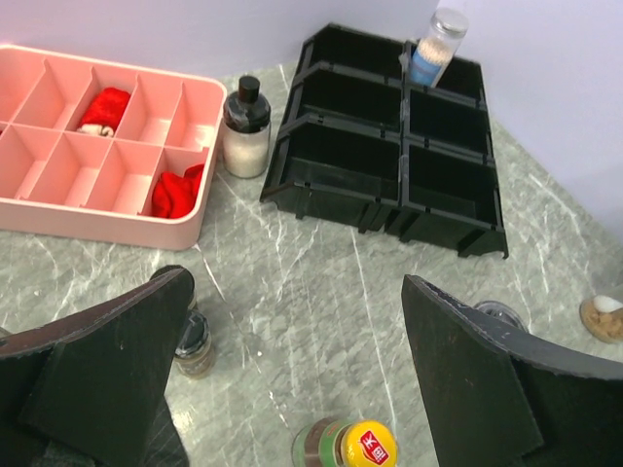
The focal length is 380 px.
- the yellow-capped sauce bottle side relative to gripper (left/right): right
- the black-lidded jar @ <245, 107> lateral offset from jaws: left: 3.0 in
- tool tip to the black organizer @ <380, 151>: 16.9 in
